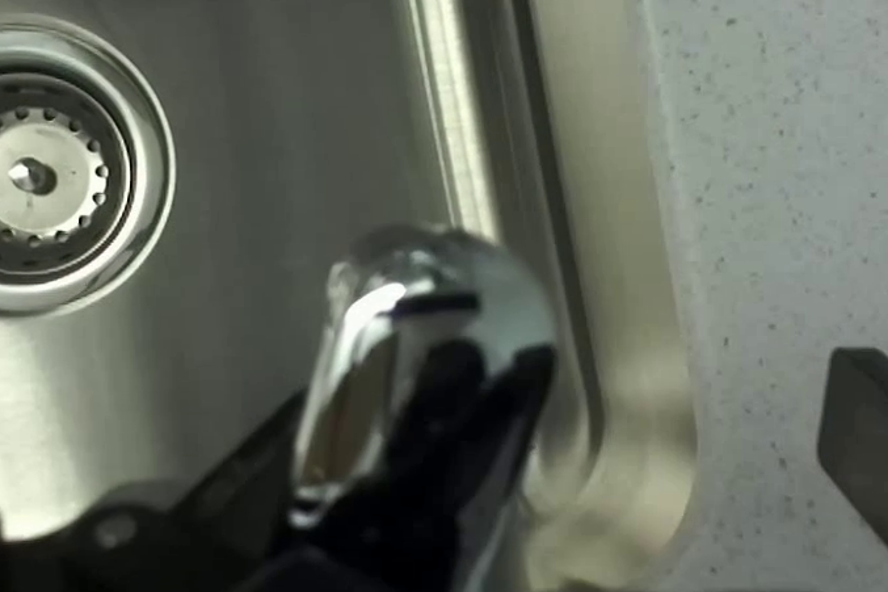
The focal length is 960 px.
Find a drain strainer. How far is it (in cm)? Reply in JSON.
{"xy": [22, 138], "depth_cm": 39.9}
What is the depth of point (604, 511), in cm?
35.7
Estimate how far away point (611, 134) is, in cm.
30.7
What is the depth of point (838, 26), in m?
0.27
